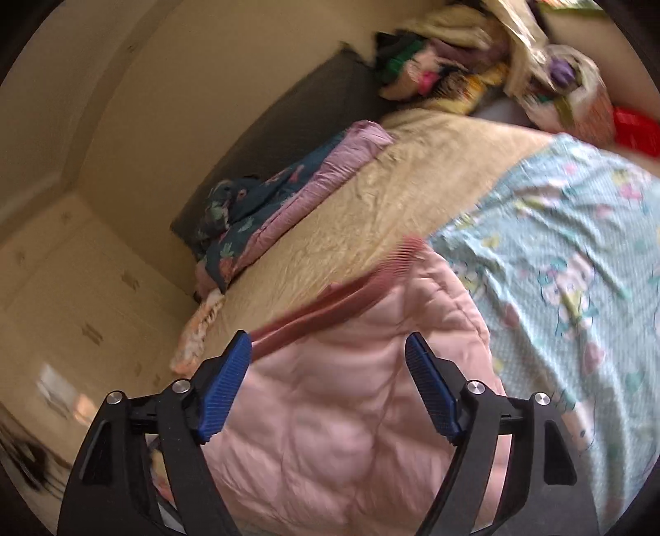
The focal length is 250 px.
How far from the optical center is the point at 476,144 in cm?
51.4

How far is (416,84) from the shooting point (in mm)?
1021

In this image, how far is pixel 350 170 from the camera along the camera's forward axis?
103.0cm

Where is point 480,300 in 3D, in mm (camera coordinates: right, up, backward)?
(201, -39, -289)

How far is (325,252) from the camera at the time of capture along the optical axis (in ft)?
2.410

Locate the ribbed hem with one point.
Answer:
[330,297]

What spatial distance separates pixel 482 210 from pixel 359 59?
1.675 metres

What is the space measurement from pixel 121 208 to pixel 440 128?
117.70 inches

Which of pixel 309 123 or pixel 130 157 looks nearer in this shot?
pixel 309 123

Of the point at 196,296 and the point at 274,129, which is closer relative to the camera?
the point at 274,129

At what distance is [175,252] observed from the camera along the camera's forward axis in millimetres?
2382

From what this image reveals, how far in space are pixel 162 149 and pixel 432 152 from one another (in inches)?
90.33

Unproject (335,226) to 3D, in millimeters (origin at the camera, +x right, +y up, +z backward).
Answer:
(22, 145, -816)

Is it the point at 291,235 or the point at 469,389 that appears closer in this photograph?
the point at 469,389

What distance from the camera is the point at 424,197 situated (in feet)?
1.814

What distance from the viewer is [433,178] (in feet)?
1.886

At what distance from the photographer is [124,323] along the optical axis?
182.8 cm

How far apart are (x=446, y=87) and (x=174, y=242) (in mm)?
2697
